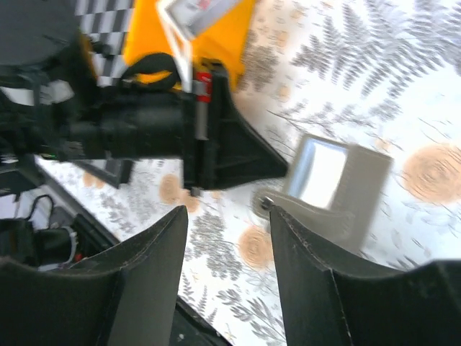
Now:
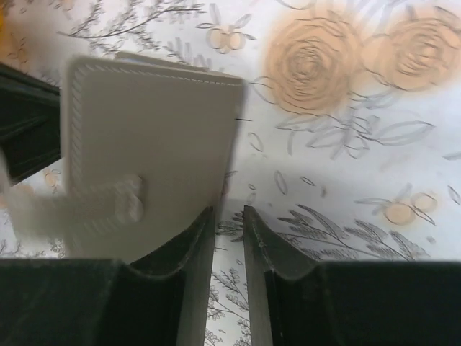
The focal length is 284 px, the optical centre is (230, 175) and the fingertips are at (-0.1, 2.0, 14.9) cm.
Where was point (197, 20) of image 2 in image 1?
[368, 131]
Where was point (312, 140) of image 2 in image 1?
[428, 218]
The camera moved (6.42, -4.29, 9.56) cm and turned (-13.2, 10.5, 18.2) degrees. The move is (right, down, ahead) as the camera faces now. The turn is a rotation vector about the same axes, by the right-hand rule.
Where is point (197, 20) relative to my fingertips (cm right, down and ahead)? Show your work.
Match in image 1: (368, 131)
Lens distortion: small
With the camera's turn undone = (368, 131) rotated by (13.2, -10.5, -18.2) degrees = (286, 32)
Parallax in x = 286 − 197 = 89 px
Pixels from centre = 286 − 230 = 56 px
Depth = (focal length × move right − pixels from centre × move ahead) / parallax = (284 × 6.42 − 56 × 9.56) / 89 = (1823.28 − 535.36) / 89 = 1287.92 / 89 = 14.5 cm
Right of the camera = (x − centre x) × depth / focal length = (197 − 230) × 14.5 / 284 = -1.7 cm
Down from the camera = (y − centre y) × depth / focal length = (20 − 175) × 14.5 / 284 = -7.9 cm
Offset = (right, down, depth) − fingertips = (-1.7, -7.9, 14.5) − (-0.1, 2.0, 14.9) = (-1.6, -9.9, -0.4) cm
Between the fingers? no
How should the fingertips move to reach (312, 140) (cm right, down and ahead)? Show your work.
Match in image 1: (428, 218)
Lens distortion: small
With the camera's turn undone = (428, 218) rotated by (13.2, -10.5, -18.2) degrees = (355, 101)
Parallax in x = 355 − 312 = 43 px
Pixels from centre = 355 − 230 = 125 px
Depth = (focal length × move right − pixels from centre × move ahead) / parallax = (284 × 6.42 − 125 × 9.56) / 43 = (1823.28 − 1195) / 43 = 628.28 / 43 = 14.6 cm
Right of the camera = (x − centre x) × depth / focal length = (312 − 230) × 14.6 / 284 = 4.2 cm
Down from the camera = (y − centre y) × depth / focal length = (140 − 175) × 14.6 / 284 = -1.8 cm
Offset = (right, down, depth) − fingertips = (4.2, -1.8, 14.6) − (-0.1, 2.0, 14.9) = (4.3, -3.8, -0.3) cm
Between the fingers? no
